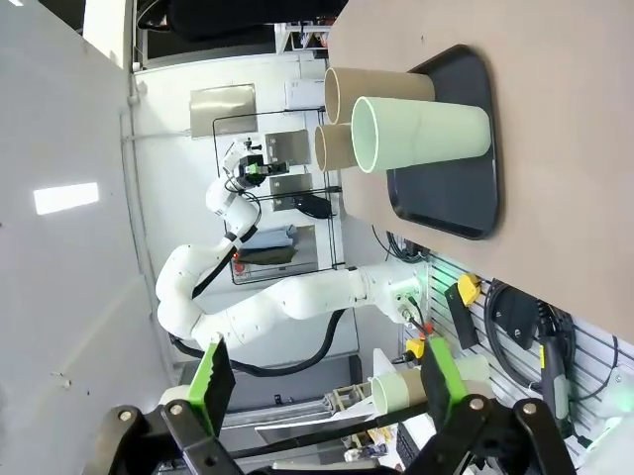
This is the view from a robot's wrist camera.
Which has the larger depth value, the point at (x=163, y=182) or the point at (x=109, y=342)? Use a full sentence. Checking the point at (x=163, y=182) against the point at (x=109, y=342), the farther from the camera turns out to be the point at (x=163, y=182).
How far is the point at (x=151, y=290) from where the picture was taken (meters)? Use a full sentence. From where the picture was taken, the point at (x=151, y=290) is about 3.99 m away.
How far away from the viewer does the point at (x=380, y=266) sit (meters)? Use a full sentence. The camera is separated from the point at (x=380, y=266) by 0.99 m.
What depth does the camera see the point at (x=212, y=292) at (meters)? Use a full sentence. The z-distance from the camera to the point at (x=212, y=292) is 4.21 m.
depth from camera for the point at (x=285, y=259)
I need it in meters. Use a full sentence. The point at (x=285, y=259) is at a depth of 4.10 m.
Give me the direct distance from the point at (x=285, y=259) to the point at (x=393, y=257). I need it in meters. Use a full sentence. In the real scene, the point at (x=285, y=259) and the point at (x=393, y=257) are separated by 3.14 m, point to point.
How far is the point at (x=393, y=257) from me, looking through this camera (meters)? Use a full sentence. The point at (x=393, y=257) is at a depth of 1.01 m.
